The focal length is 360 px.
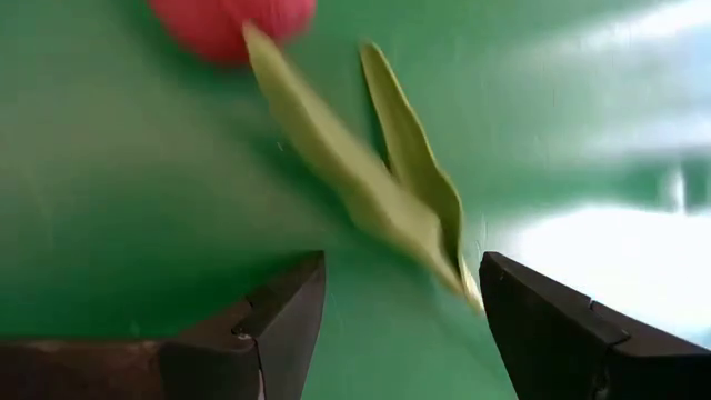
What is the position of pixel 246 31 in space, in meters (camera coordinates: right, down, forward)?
(-0.025, -0.038, 0.079)

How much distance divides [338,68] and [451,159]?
58 millimetres

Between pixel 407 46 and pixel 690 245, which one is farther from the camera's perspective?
pixel 690 245

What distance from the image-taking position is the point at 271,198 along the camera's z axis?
10.6cm

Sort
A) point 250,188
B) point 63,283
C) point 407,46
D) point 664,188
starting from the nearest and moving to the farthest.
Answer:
1. point 63,283
2. point 250,188
3. point 407,46
4. point 664,188

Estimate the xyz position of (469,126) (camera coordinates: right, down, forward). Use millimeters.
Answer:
(46, -32, 150)

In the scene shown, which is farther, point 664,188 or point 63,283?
point 664,188

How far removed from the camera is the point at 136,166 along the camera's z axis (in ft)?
0.288

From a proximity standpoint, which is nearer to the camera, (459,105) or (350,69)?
(350,69)

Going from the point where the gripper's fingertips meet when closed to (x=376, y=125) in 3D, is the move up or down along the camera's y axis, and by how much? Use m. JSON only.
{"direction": "up", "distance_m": 0.046}

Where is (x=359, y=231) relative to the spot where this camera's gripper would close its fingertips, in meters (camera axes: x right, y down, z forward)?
(-0.010, -0.010, 0.011)

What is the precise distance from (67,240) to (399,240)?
83 millimetres

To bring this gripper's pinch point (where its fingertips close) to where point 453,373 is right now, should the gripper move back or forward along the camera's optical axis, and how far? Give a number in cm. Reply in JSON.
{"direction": "forward", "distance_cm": 3.6}

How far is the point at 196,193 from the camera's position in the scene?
95mm

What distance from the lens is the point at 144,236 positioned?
8.9cm

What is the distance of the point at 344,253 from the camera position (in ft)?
0.389

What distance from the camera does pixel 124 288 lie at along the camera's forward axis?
8.6 cm

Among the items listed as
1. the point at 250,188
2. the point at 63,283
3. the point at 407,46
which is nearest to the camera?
the point at 63,283

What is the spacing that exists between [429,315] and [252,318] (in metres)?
0.084

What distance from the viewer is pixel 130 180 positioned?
0.285ft

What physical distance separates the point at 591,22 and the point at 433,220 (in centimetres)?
17.7

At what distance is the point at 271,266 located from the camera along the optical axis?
0.105 meters

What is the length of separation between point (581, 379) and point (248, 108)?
0.100m

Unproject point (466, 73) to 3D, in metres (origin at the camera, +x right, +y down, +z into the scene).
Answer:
(0.045, -0.054, 0.149)

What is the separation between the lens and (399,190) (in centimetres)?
10.9

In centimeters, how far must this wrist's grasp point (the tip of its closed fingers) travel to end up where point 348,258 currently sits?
1.7

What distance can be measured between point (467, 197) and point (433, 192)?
0.097 ft
